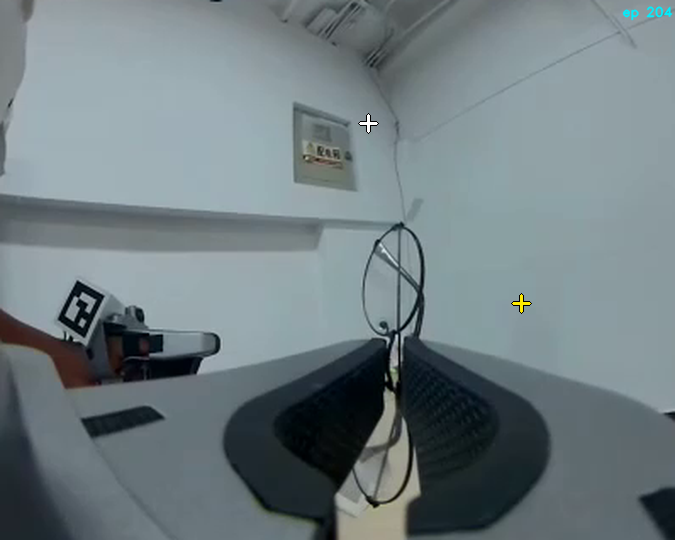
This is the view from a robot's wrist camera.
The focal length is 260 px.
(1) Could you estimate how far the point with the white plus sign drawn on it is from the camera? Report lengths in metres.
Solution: 1.77
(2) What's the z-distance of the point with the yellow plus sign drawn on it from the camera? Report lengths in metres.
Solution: 1.27
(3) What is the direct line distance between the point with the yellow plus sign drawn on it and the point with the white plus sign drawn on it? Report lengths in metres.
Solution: 1.70
